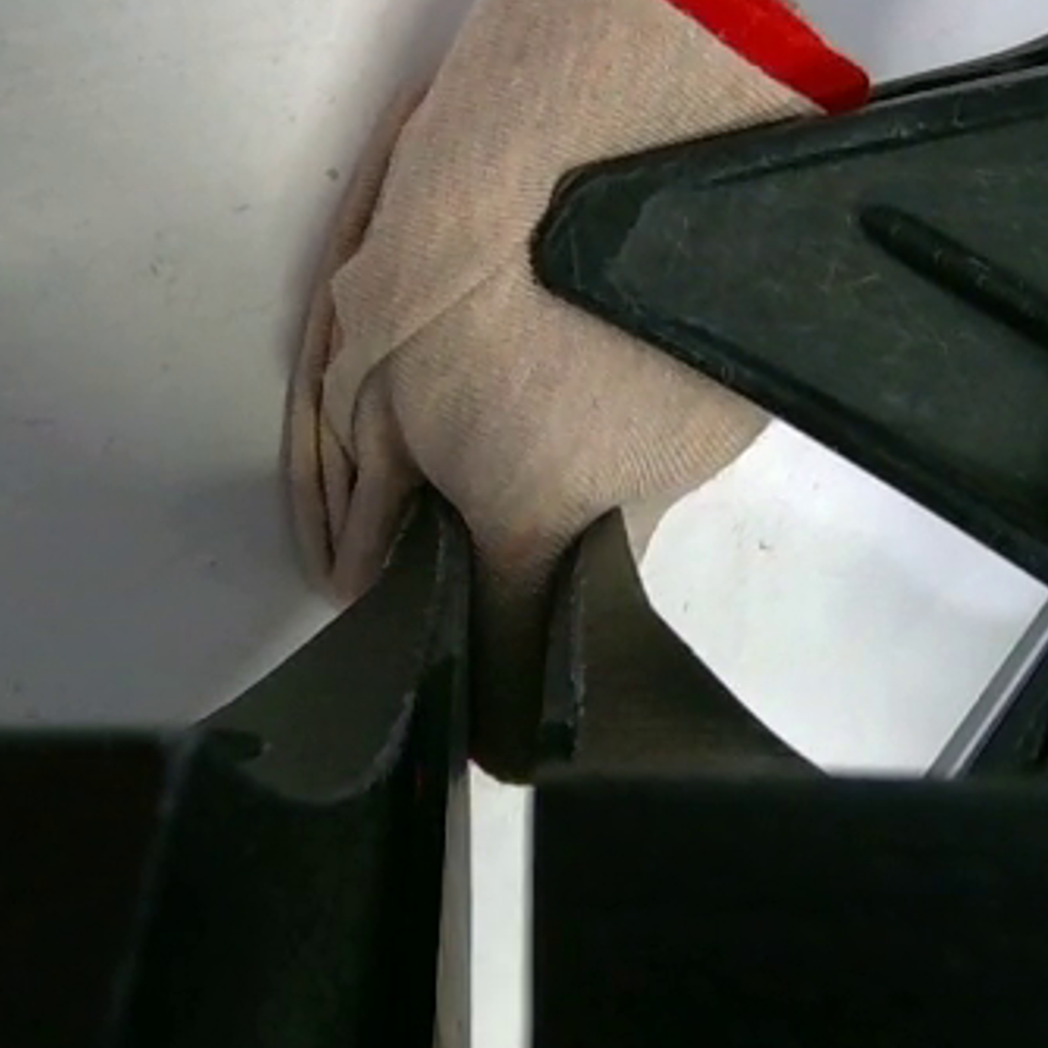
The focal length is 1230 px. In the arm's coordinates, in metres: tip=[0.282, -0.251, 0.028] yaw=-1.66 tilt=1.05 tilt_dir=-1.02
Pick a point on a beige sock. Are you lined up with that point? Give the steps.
Beige sock: pixel (450, 374)
Spot straight below the gripper: (533, 521)
Offset right in the picture ≈ -0.014 m
Offset up in the picture ≈ 0.022 m
Picture right, in the arm's axes = (cos(yaw), sin(yaw)) = (cos(-1.66), sin(-1.66)) = (-0.089, -0.996)
Picture up, in the arm's axes = (-sin(yaw), cos(yaw)) = (0.996, -0.089)
Move = offset right × picture right + offset up × picture up = -0.014 × (-0.089, -0.996) + 0.022 × (0.996, -0.089) = (0.023, 0.012) m
Target = tip + move = (0.282, -0.251) + (0.023, 0.012) = (0.305, -0.239) m
Distance to move = √(0.023² + 0.012²) = 0.026 m
Lined up (within 0.02 m)? 0.026 ≥ 0.02, so no
